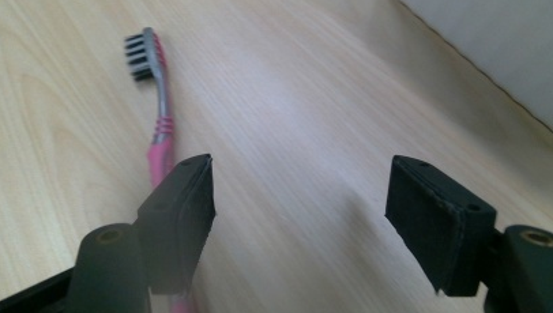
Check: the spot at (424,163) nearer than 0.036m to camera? nope
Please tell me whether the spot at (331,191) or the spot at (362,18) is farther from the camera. the spot at (362,18)
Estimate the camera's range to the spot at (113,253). 0.057m
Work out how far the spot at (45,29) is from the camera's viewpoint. 0.175m
